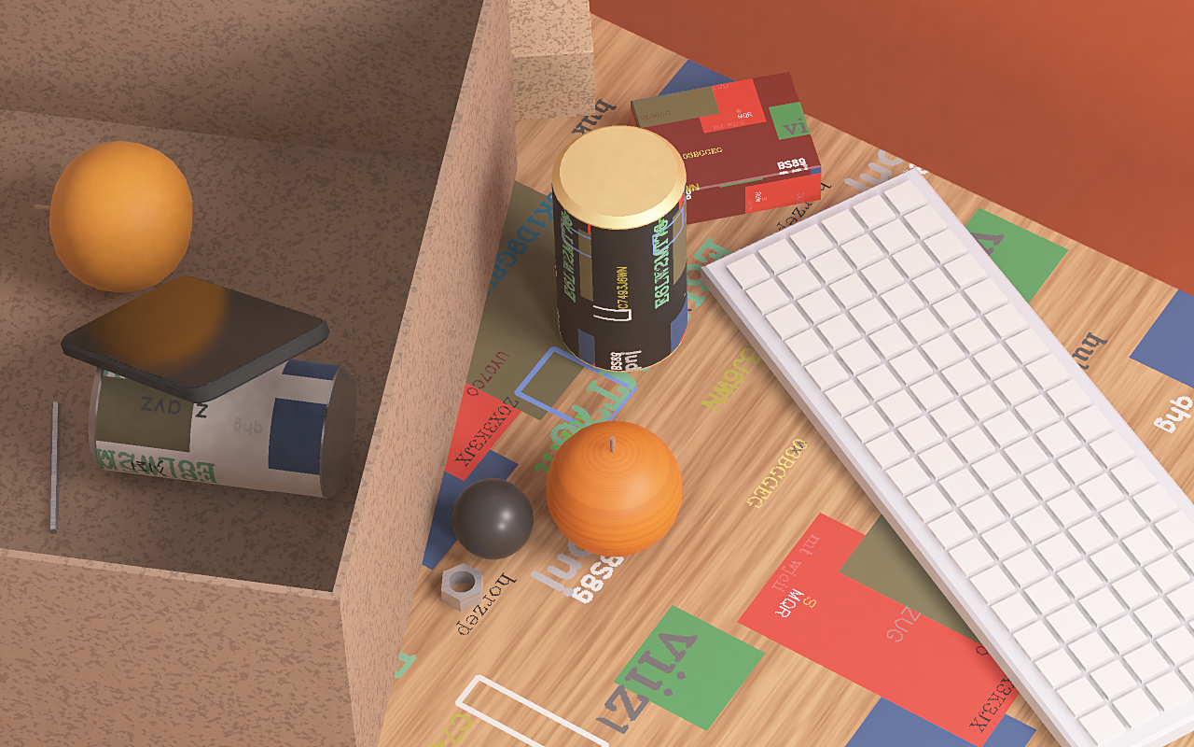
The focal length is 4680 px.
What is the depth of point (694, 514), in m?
2.317
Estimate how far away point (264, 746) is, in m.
2.189
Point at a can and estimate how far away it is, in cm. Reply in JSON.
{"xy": [232, 430], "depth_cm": 228.1}
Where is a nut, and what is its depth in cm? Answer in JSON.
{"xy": [460, 577], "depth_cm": 229.1}
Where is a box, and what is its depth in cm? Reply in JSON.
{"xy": [737, 145], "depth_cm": 242.7}
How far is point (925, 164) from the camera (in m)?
2.918
